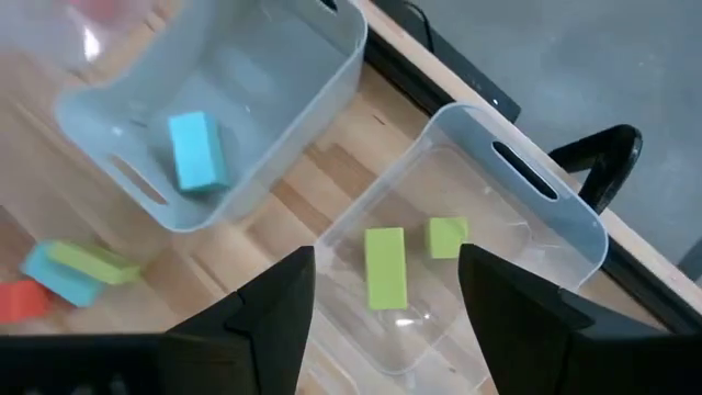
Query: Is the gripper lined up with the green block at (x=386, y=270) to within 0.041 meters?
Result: no
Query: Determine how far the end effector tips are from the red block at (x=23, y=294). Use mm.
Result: 343 millimeters
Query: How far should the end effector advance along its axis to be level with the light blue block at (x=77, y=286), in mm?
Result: 158 millimeters
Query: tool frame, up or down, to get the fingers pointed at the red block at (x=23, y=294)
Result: down
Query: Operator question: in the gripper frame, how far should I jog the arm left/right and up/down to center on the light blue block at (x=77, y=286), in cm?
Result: 25.0 centimeters to the left, 12.0 centimeters down
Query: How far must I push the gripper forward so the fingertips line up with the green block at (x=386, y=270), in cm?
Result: 13.6 centimeters
